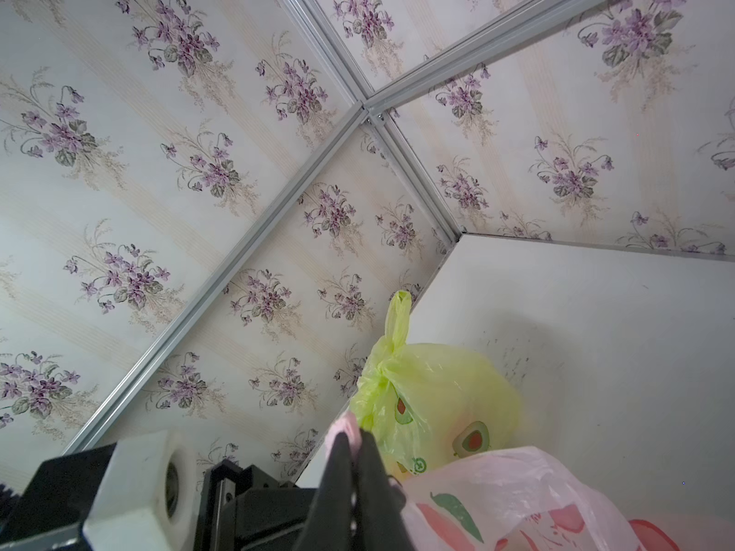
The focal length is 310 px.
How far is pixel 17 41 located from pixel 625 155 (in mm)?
852

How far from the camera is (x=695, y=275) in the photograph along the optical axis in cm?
45.5

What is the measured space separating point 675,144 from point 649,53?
11.9 cm

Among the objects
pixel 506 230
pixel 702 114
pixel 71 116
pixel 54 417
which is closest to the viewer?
pixel 702 114

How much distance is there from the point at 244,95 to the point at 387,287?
0.502 metres

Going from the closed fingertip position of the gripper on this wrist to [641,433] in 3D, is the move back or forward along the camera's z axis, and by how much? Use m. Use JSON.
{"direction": "forward", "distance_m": 0.293}

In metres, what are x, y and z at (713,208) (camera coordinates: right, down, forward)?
(0.469, -0.085, 0.446)

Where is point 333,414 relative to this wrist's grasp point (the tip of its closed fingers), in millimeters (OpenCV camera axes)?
(-83, 278, 684)

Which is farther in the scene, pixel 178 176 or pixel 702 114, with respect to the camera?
pixel 178 176

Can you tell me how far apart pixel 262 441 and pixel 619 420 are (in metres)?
0.649

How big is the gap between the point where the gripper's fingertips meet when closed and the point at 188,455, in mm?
57

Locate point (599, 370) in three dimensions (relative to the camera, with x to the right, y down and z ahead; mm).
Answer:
(324, 124, 453)

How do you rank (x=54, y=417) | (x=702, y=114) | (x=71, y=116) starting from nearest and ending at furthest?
(x=702, y=114) < (x=71, y=116) < (x=54, y=417)

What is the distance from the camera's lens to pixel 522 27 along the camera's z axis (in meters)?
0.388

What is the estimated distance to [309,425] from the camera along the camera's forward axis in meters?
0.750

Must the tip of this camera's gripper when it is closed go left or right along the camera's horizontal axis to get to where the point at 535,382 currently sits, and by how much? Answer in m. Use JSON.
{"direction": "right", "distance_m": 0.263}

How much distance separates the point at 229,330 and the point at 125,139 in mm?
354

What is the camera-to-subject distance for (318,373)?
73.7cm

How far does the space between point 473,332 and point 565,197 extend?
27.7 cm

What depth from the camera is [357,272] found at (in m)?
0.746

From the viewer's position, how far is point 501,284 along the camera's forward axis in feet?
2.124

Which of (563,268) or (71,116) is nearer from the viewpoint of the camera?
(71,116)

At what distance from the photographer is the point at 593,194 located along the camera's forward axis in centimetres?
53.2

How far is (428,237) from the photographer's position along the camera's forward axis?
2.766 feet

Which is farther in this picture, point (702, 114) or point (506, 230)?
point (506, 230)

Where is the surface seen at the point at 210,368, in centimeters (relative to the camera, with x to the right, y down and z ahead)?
(-31.6, 17.4, 60.3)

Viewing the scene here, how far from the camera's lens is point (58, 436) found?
491 millimetres
